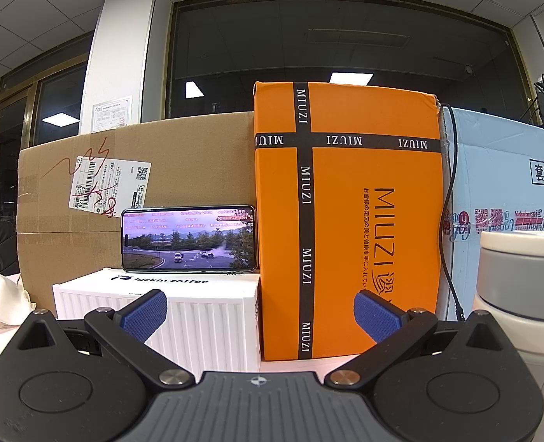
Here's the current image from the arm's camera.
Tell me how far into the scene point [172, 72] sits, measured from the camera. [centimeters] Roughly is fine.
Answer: Roughly 198 centimeters.
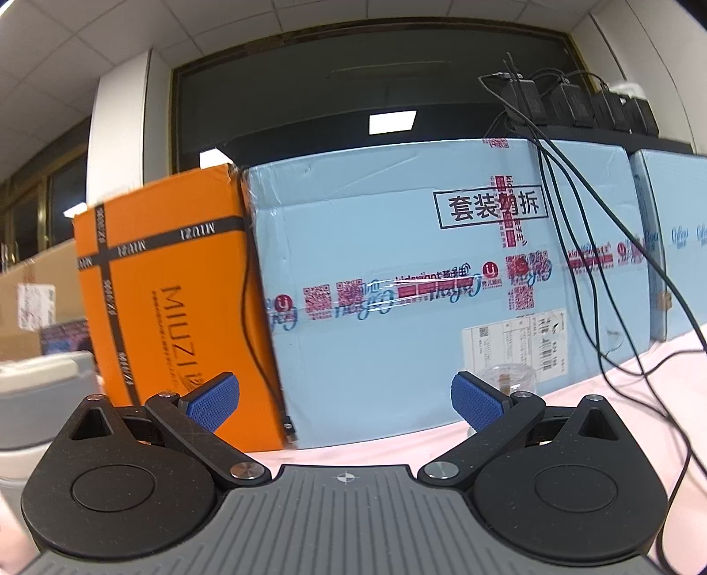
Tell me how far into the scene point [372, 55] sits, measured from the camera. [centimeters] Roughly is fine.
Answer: Roughly 215 centimeters.
